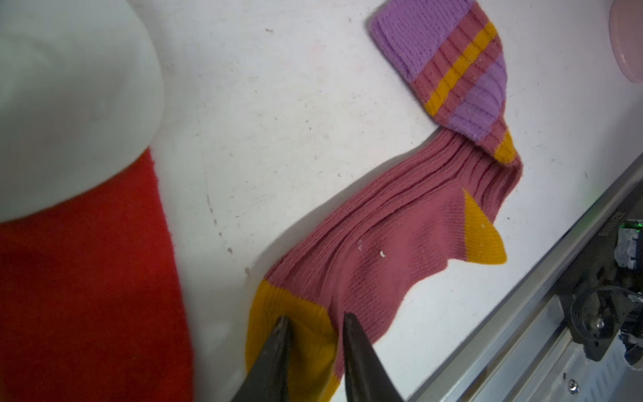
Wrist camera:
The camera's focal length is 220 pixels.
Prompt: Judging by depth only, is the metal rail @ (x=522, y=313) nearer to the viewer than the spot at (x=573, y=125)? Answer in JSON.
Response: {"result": true}

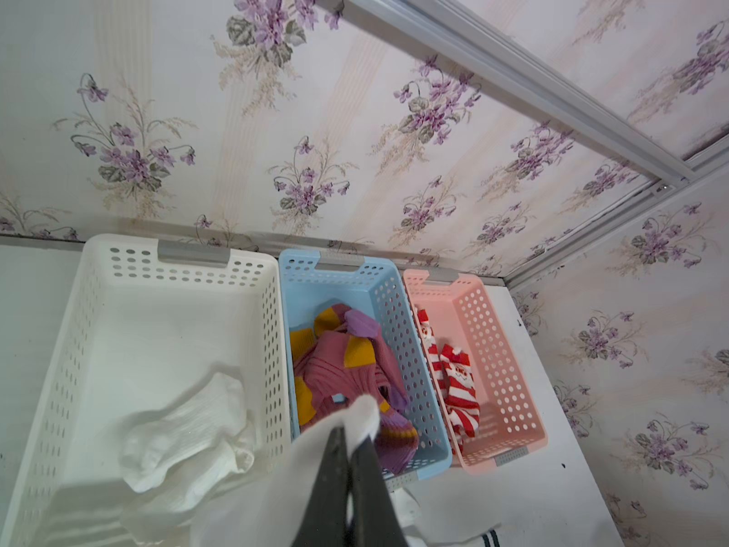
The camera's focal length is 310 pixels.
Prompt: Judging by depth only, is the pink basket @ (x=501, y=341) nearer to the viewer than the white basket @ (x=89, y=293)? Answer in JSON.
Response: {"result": false}

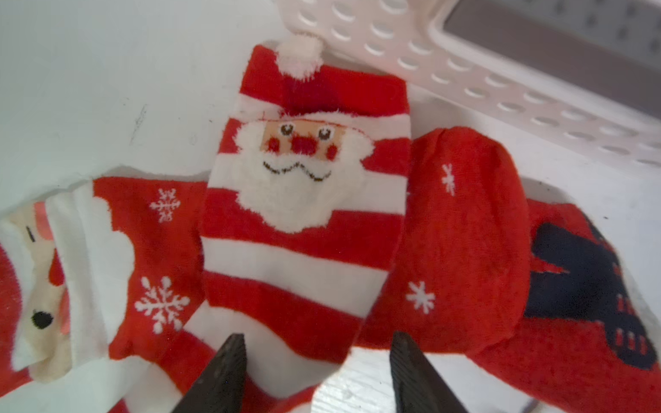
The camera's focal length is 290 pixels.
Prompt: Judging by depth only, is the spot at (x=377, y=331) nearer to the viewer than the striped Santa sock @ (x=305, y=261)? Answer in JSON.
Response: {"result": false}

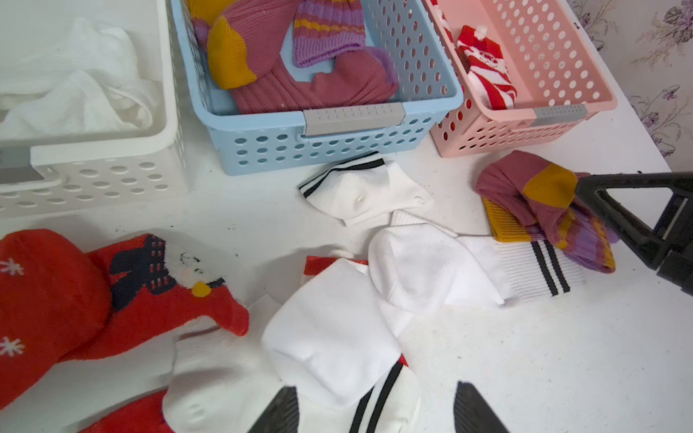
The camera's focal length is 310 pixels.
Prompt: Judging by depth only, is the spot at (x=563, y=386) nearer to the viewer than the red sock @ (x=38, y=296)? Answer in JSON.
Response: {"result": false}

